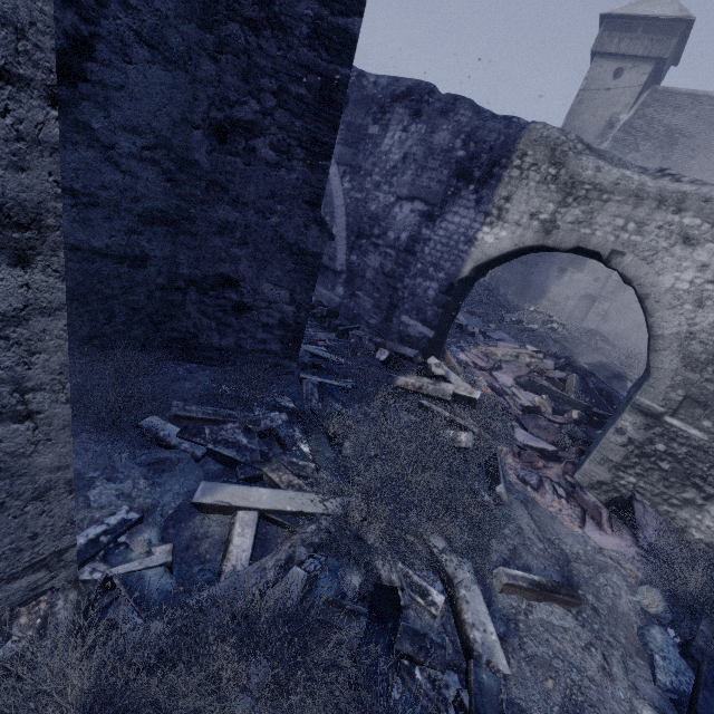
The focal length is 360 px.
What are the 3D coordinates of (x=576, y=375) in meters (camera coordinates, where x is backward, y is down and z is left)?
(-7.89, 0.41, -4.85)

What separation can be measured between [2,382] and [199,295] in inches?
129

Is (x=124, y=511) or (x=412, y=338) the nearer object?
(x=124, y=511)

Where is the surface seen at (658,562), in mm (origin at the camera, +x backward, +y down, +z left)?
(-3861, 2226, -3264)

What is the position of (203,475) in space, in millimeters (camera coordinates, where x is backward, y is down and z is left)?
(-3273, 1089, 1407)

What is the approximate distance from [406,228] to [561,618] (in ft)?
18.5

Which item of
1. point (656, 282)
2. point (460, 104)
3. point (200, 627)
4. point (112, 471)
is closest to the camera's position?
point (200, 627)

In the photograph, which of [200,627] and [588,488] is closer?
[200,627]

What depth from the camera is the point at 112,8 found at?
9.38ft

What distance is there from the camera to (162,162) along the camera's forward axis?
12.0 ft

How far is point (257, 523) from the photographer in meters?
2.89

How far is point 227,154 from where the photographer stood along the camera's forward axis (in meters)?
3.89

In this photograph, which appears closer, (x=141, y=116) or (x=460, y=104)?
(x=141, y=116)

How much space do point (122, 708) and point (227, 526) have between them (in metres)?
1.24

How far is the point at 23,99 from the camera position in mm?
1103

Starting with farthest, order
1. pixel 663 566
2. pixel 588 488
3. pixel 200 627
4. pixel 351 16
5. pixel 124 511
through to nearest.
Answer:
pixel 588 488 > pixel 663 566 > pixel 351 16 > pixel 124 511 > pixel 200 627

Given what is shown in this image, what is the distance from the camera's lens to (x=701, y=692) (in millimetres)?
2746

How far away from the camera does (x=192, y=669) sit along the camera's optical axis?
1.81m

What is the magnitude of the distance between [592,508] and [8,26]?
5.96 meters

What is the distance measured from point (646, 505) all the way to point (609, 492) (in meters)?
0.40

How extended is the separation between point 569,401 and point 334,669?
698cm

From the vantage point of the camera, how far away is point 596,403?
738 centimetres

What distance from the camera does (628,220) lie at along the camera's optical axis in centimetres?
440
